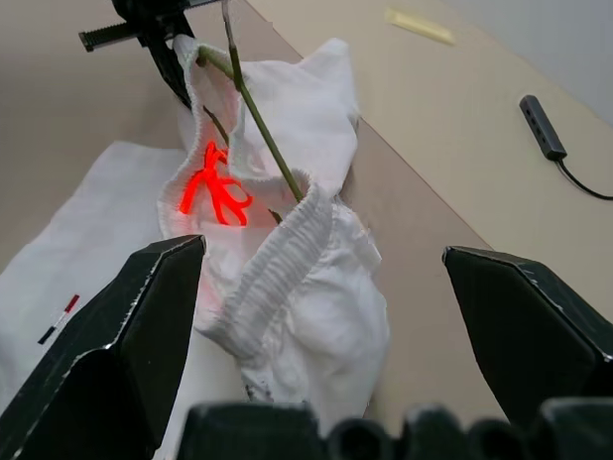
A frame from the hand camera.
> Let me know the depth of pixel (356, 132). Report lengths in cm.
42.2 cm
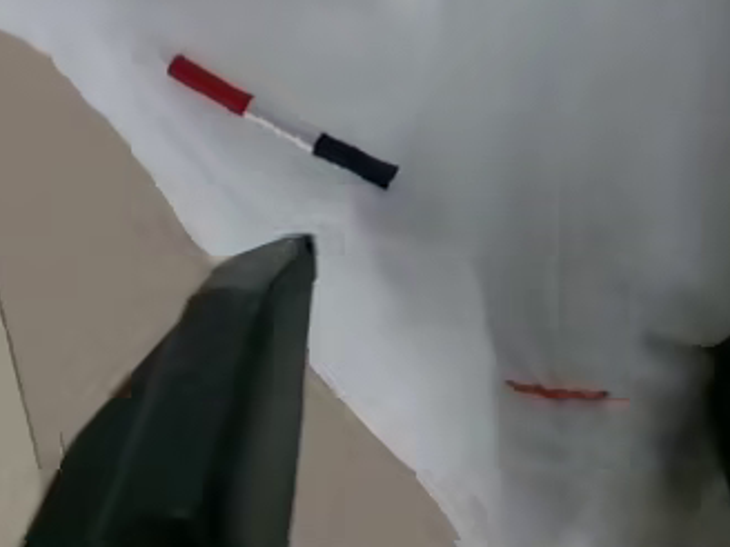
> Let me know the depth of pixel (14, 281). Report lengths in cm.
20.9 cm
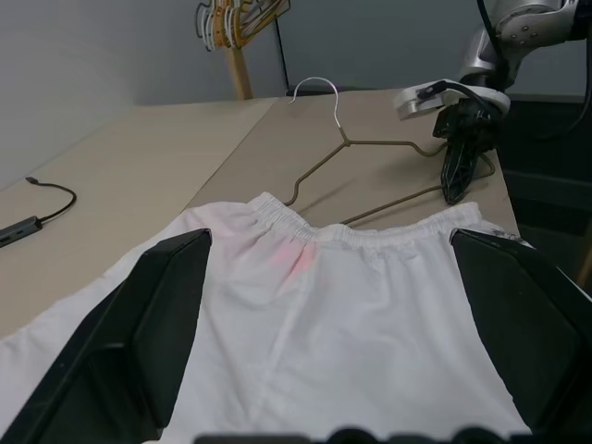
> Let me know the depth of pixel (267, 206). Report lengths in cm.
38.9 cm
